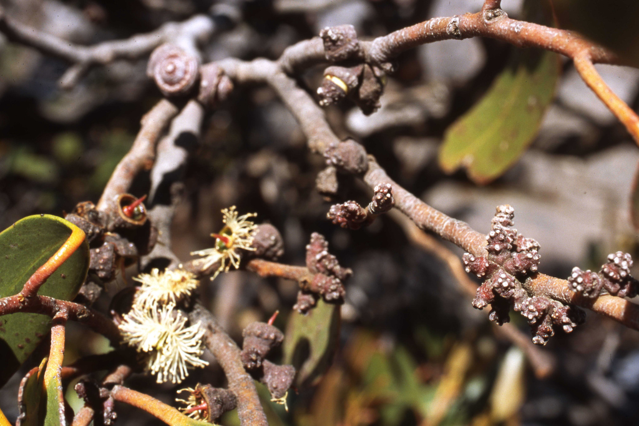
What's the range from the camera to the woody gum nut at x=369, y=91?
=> 11.3 centimetres
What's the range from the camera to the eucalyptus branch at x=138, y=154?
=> 12.1 centimetres
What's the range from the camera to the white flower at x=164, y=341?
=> 10.8 centimetres
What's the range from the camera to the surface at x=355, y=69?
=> 11.0 centimetres
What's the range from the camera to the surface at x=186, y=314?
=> 11.4 centimetres
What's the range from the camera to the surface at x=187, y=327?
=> 11.4 centimetres
